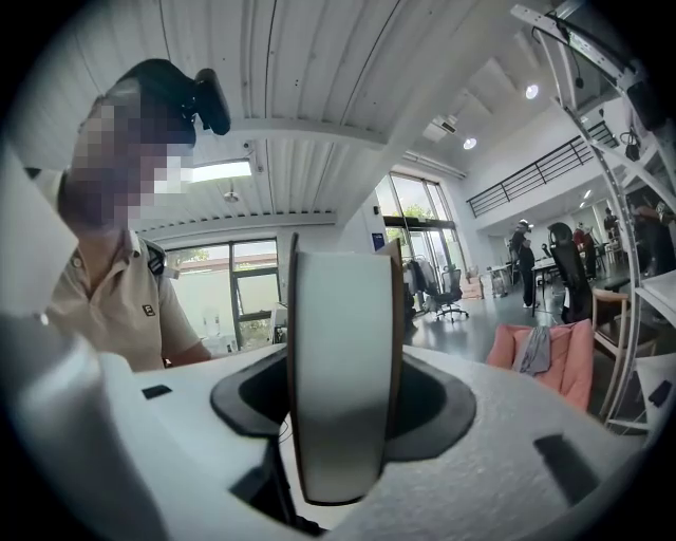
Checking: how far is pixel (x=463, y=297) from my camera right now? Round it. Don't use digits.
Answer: four hundred thirty-one centimetres
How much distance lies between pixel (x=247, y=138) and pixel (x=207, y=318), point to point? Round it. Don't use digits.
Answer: two hundred fifty-five centimetres
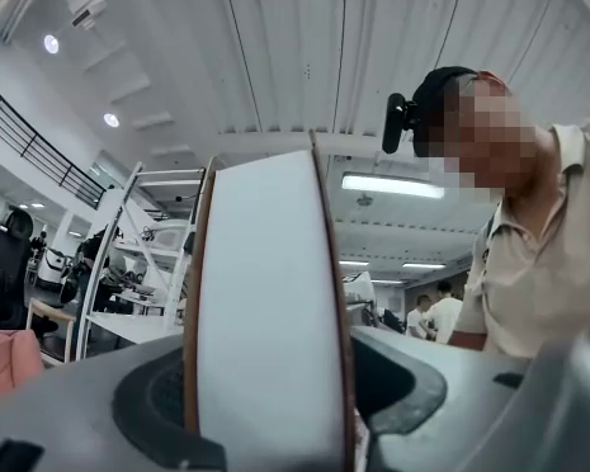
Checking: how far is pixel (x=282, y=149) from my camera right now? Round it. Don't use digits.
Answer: one hundred eighty-five centimetres
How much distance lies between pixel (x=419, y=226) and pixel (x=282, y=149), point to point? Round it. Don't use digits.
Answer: three hundred three centimetres
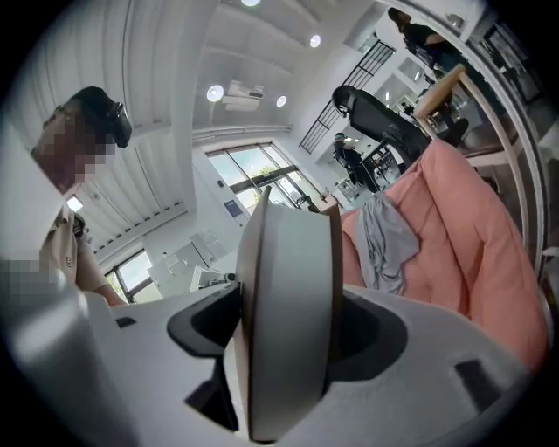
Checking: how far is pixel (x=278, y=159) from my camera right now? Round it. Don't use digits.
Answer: five hundred seventy-five centimetres
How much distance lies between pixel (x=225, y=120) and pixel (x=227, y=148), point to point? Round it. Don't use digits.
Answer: one hundred twelve centimetres
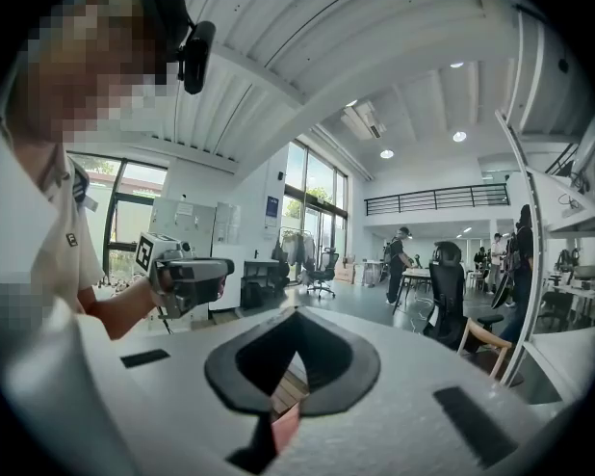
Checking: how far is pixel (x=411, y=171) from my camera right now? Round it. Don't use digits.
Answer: five hundred five centimetres
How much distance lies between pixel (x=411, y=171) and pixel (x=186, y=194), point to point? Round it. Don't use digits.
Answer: seven hundred eighty-two centimetres
